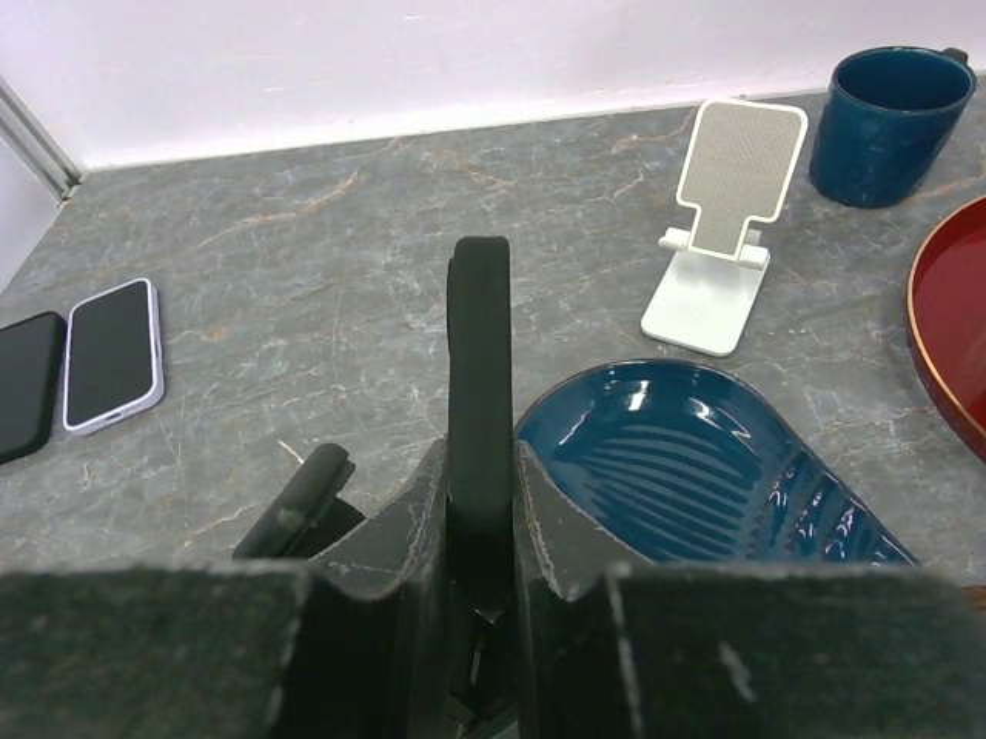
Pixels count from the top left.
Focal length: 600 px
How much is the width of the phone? Looks like 1.2 cm.
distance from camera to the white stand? The camera is 39.1 cm from the white stand.
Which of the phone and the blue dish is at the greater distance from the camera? The blue dish is the farther one.
